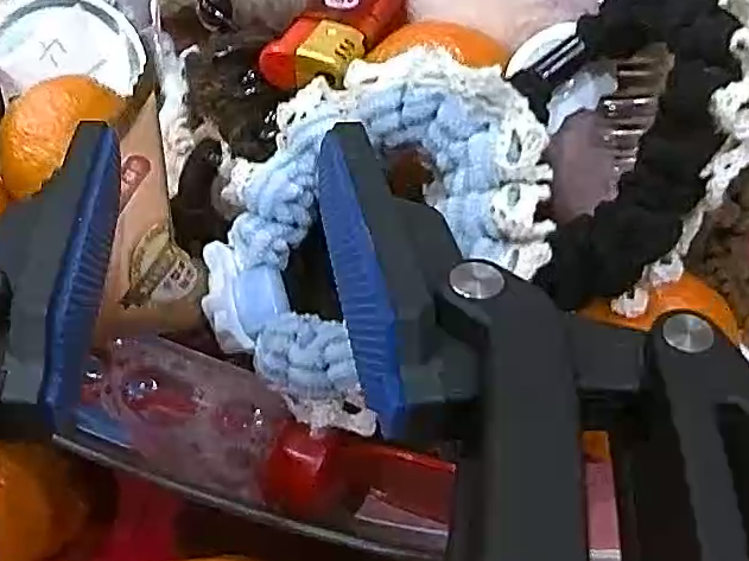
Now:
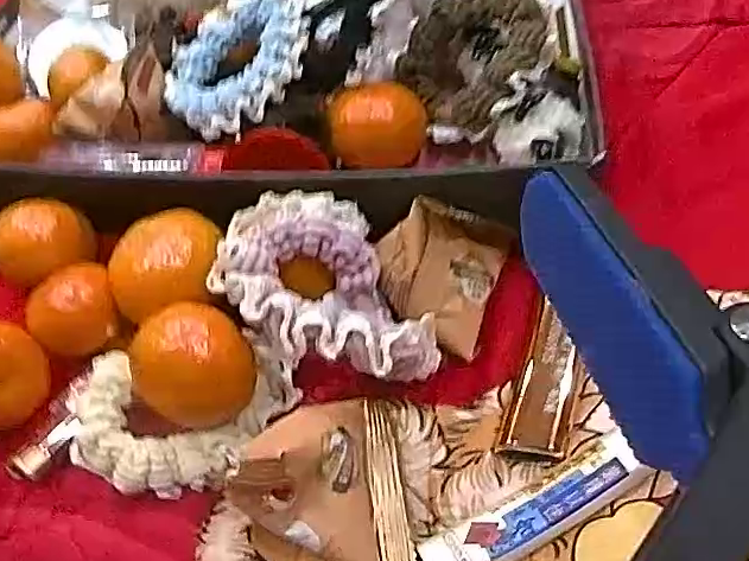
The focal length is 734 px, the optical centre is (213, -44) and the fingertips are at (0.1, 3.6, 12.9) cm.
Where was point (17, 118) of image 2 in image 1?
out of view
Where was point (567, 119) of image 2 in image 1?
out of view
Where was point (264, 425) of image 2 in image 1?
out of view
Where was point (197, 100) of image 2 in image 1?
[282, 341]
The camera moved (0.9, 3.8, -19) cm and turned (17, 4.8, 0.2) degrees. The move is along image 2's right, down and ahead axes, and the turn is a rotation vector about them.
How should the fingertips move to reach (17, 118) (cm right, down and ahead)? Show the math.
Match in image 1: out of view, so can't triangulate
Depth by eye ≈ 31.5 cm
Right of the camera ≈ -8.8 cm
Down from the camera ≈ 7.2 cm
From the fingertips = (right, down, depth) − fingertips = (-8.8, 7.2, 31.5) − (0.1, 3.6, 12.9) = (-8.9, 3.6, 18.6) cm
Would closing now pinch that exact spot? no
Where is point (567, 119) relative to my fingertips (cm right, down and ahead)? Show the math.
Match in image 1: out of view, so can't triangulate
Depth by eye ≈ 22.3 cm
Right of the camera ≈ 12.0 cm
Down from the camera ≈ 5.5 cm
From the fingertips = (right, down, depth) − fingertips = (12.0, 5.5, 22.3) − (0.1, 3.6, 12.9) = (11.9, 1.9, 9.4) cm
Would closing now pinch that exact spot? no
